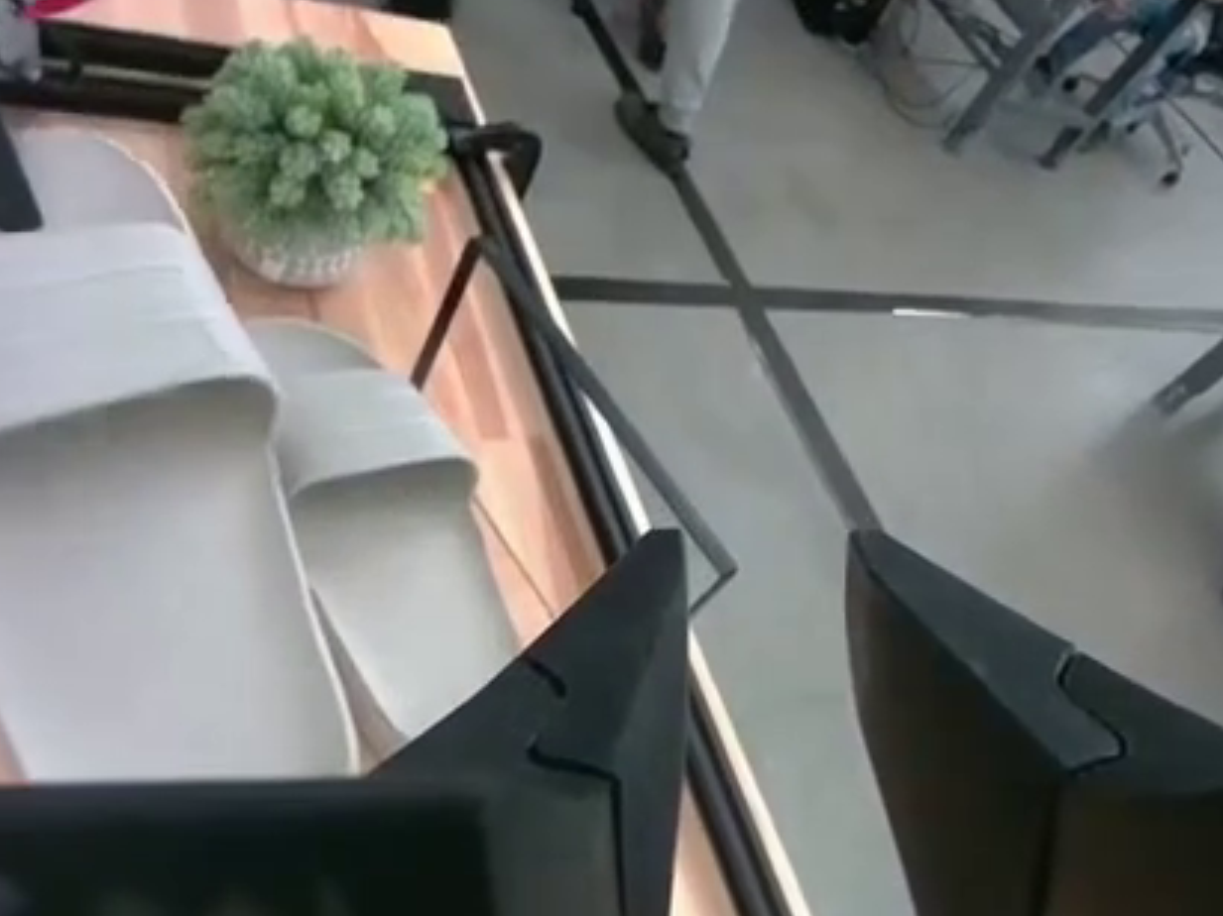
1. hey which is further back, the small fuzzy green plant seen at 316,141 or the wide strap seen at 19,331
small fuzzy green plant
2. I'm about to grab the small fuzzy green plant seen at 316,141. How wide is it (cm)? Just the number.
14.4
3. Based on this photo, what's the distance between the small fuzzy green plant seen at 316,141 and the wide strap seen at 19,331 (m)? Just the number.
0.307
